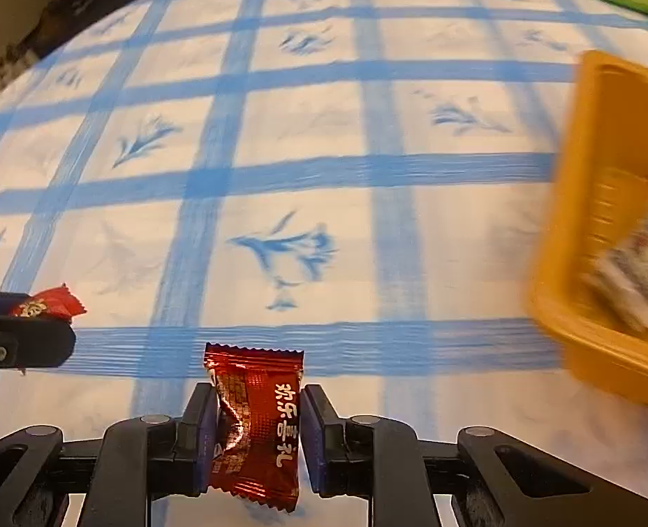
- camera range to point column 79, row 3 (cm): 245.9
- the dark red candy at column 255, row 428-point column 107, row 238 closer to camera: dark red candy at column 255, row 428
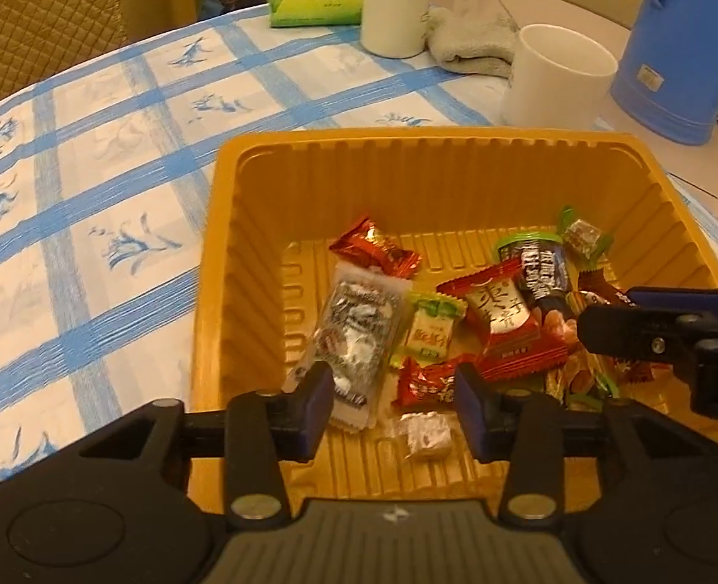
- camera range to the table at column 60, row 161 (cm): 33.7
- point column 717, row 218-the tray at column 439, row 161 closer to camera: tray at column 439, row 161
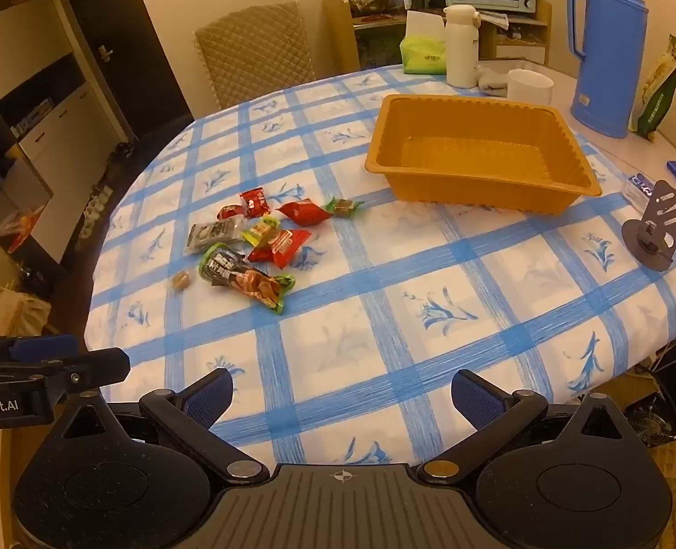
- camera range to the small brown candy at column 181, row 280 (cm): 38.6
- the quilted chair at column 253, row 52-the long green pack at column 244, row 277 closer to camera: long green pack
